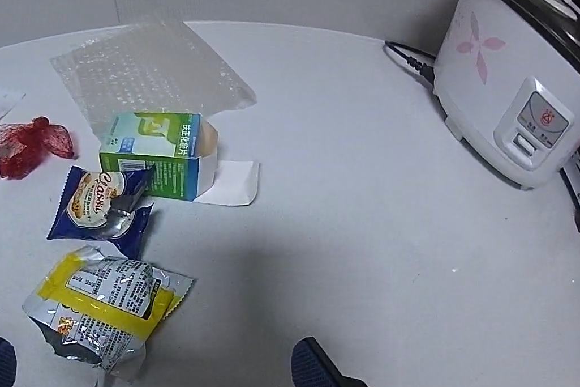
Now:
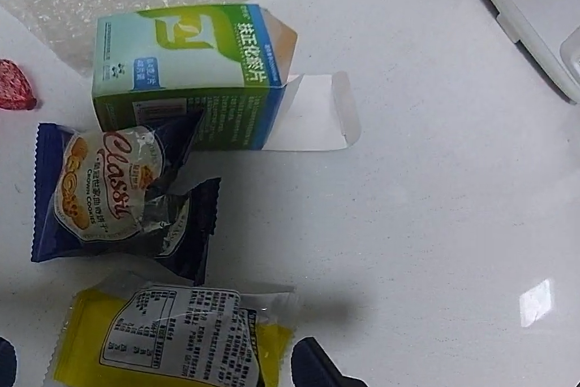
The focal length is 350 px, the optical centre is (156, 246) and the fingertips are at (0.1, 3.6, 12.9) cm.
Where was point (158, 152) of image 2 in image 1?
[122, 183]
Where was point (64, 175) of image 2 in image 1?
[77, 191]
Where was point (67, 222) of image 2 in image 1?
[71, 214]
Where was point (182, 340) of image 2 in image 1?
[112, 280]
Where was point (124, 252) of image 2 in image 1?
[98, 239]
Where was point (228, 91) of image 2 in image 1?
[166, 159]
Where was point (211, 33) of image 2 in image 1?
[166, 128]
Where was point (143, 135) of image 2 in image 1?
[118, 174]
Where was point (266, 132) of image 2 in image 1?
[193, 188]
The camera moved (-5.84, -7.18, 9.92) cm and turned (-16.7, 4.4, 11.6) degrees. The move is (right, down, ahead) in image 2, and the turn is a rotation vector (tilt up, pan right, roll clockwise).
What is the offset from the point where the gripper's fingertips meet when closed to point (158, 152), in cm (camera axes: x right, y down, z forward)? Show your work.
In image 1: (122, 183)
Lens distortion: small
With the camera's turn undone = (122, 183) rotated by (16.7, -4.4, -11.6) degrees = (65, 80)
Parallax in x = 65 − 158 = -93 px
Pixels from centre = 65 − 156 = -91 px
Depth = (focal length × move right − pixels from centre × move ahead) ÷ parallax = (350 × (-5.84) − (-91) × 9.92) ÷ (-93) = (-2044 − (-902.72)) ÷ (-93) = -1141.28 ÷ (-93) = 12.3 cm
Right of the camera = (x − centre x) × depth ÷ focal length = (158 − 156) × 12.3 ÷ 350 = 0.1 cm
Down from the camera = (y − centre y) × depth ÷ focal length = (152 − 246) × 12.3 ÷ 350 = -3.3 cm
From the fingertips = (right, down, depth) − fingertips = (0.1, -3.3, 12.3) − (0.1, 3.6, 12.9) = (0.0, -6.9, -0.6) cm
Would the fingertips close on that exact spot? no
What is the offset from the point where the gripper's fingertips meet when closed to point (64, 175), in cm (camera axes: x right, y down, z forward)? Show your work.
In image 1: (77, 191)
Lens distortion: small
With the camera's turn undone = (77, 191) rotated by (16.7, -4.4, -11.6) degrees = (18, 99)
Parallax in y = 99 − 175 = -76 px
Pixels from centre = 99 − 246 = -147 px
Depth = (focal length × move down − pixels from centre × move ahead) ÷ parallax = (350 × (-7.18) − (-147) × 9.92) ÷ (-76) = (-2513 − (-1458.24)) ÷ (-76) = -1054.76 ÷ (-76) = 13.9 cm
Right of the camera ≈ -3.8 cm
Down from the camera ≈ -2.9 cm
From the fingertips = (right, down, depth) − fingertips = (-3.8, -2.9, 13.9) − (0.1, 3.6, 12.9) = (-3.9, -6.5, 1.0) cm
Would the fingertips close on that exact spot? no
